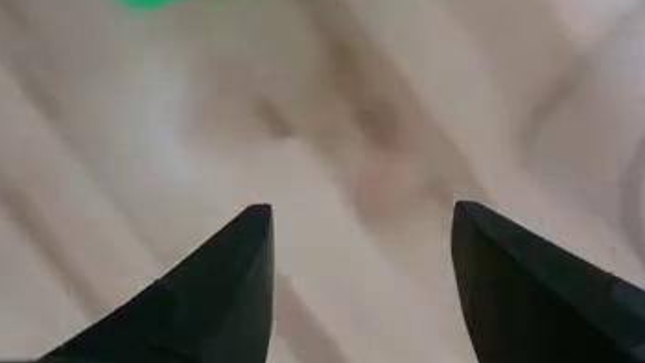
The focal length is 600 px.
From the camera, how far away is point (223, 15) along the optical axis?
0.869ft

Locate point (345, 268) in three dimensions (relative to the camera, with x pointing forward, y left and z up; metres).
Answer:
(0.294, -0.011, -0.041)

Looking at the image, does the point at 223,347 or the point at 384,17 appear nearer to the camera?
the point at 223,347

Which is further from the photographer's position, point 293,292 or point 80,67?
point 293,292

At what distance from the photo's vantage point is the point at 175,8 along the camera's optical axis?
0.862ft

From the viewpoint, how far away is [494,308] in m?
0.089

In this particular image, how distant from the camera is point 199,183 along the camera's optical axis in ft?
0.919

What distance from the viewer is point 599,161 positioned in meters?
0.292

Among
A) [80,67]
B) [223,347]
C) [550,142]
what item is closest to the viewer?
[223,347]

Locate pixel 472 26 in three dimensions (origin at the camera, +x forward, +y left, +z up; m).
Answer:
(0.274, -0.070, 0.072)

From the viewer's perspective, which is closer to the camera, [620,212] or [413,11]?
[413,11]

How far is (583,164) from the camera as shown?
0.292 meters

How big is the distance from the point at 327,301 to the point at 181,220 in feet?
0.263

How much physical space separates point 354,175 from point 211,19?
98 millimetres

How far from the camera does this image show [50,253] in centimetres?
28.2

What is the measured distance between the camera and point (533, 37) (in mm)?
277

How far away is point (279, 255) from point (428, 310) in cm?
7.9

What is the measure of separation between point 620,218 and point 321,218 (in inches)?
5.85

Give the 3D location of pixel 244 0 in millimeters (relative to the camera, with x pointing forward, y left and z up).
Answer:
(264, 35, 81)

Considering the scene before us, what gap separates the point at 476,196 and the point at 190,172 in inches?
5.37

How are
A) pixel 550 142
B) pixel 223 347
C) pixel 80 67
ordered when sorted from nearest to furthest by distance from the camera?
pixel 223 347 → pixel 80 67 → pixel 550 142

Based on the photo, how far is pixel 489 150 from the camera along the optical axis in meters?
0.287

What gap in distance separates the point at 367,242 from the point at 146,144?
0.114 m
